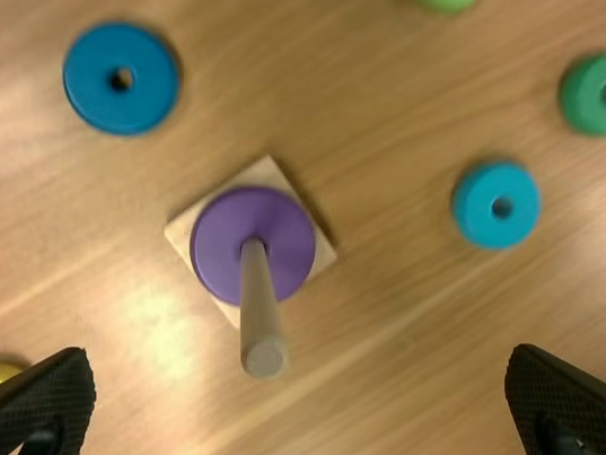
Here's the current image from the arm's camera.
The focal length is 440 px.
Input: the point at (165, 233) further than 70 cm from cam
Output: no
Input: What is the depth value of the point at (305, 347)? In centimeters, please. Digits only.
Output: 32.5
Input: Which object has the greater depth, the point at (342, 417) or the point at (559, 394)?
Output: point at (342, 417)
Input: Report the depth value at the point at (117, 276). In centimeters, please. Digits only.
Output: 29.6
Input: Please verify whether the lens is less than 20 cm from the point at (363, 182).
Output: no
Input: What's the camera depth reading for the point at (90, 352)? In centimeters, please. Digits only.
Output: 30.1
